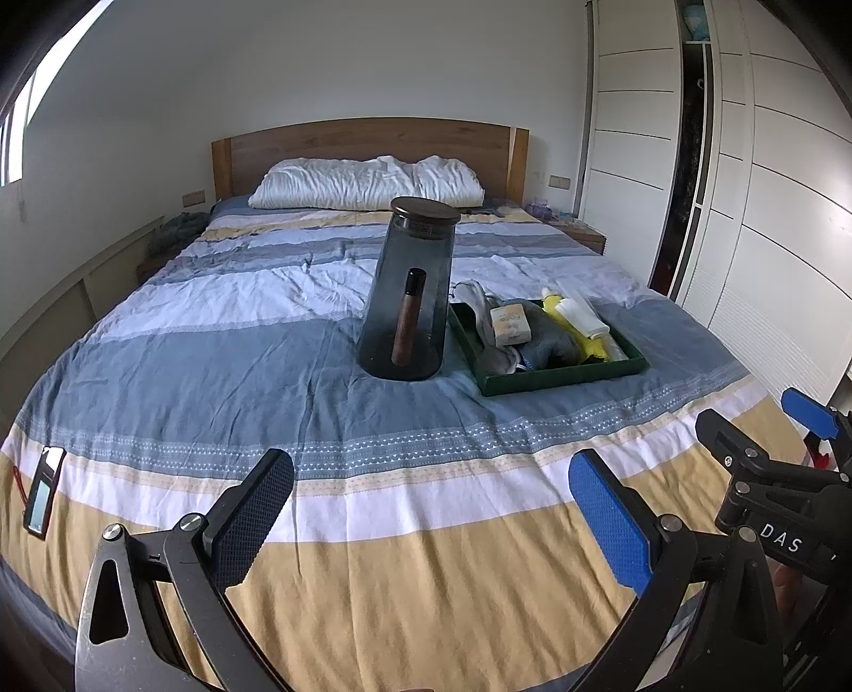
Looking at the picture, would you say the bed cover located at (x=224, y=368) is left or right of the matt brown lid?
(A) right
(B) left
B
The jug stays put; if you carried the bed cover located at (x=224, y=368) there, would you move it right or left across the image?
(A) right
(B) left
A
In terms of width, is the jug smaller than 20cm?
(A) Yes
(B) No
A
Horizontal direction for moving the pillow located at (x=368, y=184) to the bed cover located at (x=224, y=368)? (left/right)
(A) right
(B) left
B
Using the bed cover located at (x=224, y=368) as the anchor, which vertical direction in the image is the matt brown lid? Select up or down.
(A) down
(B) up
B
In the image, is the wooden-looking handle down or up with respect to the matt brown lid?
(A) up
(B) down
B
